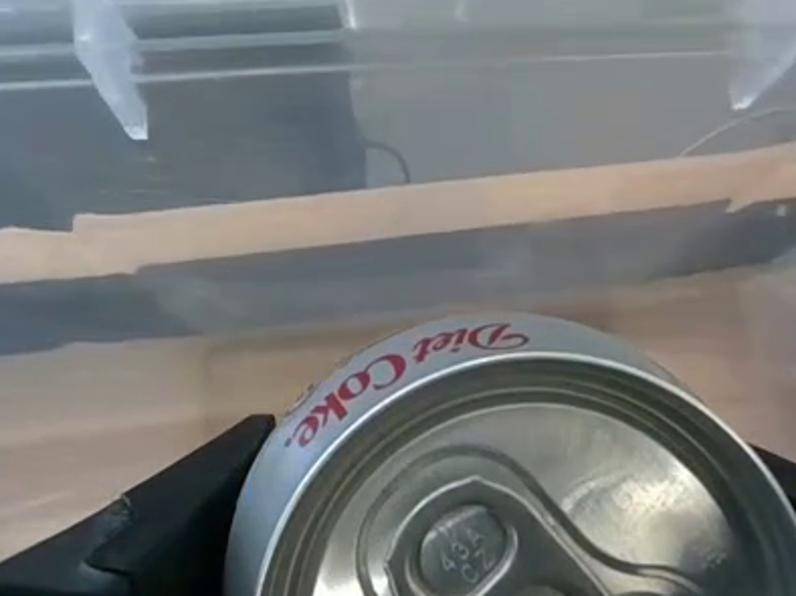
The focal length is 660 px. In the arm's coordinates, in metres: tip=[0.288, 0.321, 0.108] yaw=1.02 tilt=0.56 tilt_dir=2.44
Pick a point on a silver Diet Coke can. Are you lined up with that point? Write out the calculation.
Silver Diet Coke can: at (526, 508)
Spot straight below the gripper: (480, 446)
Offset right in the image ≈ -0.002 m
Offset up in the image ≈ -0.008 m
Image right, in the arm's axes = (cos(yaw), sin(yaw)) = (cos(1.02), sin(1.02)) = (0.523, 0.852)
Image up, in the arm's axes = (-sin(yaw), cos(yaw)) = (-0.852, 0.523)
Move = offset right × image right + offset up × image up = -0.002 × (0.523, 0.852) + (-0.008) × (-0.852, 0.523) = (0.006, -0.006) m
Goal = tip + move = (0.288, 0.321) + (0.006, -0.006) = (0.294, 0.315) m
Distance to move = √(0.006² + (-0.006)²) = 0.008 m
Lined up (within 0.02 m)? 0.008 < 0.02, so yes
